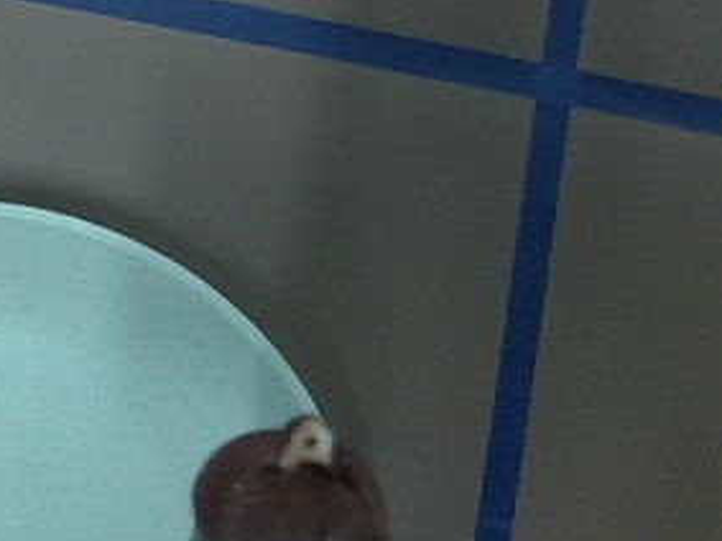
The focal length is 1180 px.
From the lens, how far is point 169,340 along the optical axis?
0.292 m

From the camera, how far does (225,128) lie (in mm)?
304

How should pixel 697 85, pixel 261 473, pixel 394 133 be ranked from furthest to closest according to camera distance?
pixel 697 85
pixel 394 133
pixel 261 473

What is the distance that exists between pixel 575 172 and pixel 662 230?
29 millimetres

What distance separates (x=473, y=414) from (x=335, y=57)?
0.101 m

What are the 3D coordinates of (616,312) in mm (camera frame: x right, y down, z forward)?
(68, 11, 332)

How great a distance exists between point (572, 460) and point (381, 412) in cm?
5.4

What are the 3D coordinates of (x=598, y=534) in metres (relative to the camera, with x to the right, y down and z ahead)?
(0.062, 0.069, 0.332)

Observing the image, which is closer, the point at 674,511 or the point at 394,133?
the point at 394,133

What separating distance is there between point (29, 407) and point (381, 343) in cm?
9.2

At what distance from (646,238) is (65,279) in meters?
0.157

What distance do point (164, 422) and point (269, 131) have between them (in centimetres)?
7.9

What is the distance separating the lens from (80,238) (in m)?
0.272

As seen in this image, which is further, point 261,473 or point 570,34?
point 570,34

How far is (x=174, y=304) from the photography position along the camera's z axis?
284 mm

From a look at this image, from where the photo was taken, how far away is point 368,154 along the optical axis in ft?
1.028

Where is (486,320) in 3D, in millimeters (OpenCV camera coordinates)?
(33, 13, 323)

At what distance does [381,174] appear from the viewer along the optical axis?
31.5cm

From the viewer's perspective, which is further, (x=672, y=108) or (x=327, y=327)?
(x=672, y=108)

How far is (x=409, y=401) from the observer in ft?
1.044

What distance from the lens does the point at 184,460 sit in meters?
0.301

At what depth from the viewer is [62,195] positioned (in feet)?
0.963

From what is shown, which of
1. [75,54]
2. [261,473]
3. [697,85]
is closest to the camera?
[261,473]
